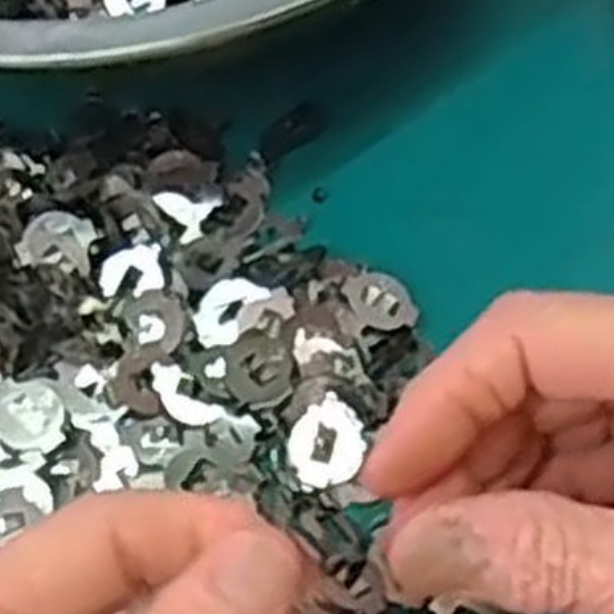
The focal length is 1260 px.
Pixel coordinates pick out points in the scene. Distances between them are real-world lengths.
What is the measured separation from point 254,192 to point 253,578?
0.146 metres

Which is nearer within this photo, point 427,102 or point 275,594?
point 275,594

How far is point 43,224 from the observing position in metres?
0.334

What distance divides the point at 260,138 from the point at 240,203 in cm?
2.4

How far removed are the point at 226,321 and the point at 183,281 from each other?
0.056ft

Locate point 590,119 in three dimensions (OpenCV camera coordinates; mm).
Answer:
(80, -53, 348)

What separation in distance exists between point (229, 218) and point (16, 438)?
82mm

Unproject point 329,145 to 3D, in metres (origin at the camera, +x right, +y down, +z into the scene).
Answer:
(0.006, -0.046, 0.356)

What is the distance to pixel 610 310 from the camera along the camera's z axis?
0.753ft

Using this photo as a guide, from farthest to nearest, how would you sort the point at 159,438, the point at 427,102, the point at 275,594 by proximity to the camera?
the point at 427,102, the point at 159,438, the point at 275,594

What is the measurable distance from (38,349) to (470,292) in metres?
0.110

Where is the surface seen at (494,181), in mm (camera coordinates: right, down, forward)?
(52, -35, 346)

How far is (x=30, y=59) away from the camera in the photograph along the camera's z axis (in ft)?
0.969

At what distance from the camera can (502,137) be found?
35.3 centimetres

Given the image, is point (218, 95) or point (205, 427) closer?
point (205, 427)

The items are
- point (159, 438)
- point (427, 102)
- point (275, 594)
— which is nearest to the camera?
point (275, 594)

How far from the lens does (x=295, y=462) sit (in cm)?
30.6

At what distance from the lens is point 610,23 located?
0.363m

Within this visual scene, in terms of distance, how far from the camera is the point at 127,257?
1.087 feet

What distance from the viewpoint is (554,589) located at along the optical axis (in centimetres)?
22.9

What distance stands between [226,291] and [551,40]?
4.94 inches

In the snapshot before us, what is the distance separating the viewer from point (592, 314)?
230 mm

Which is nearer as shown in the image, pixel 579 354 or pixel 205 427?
pixel 579 354
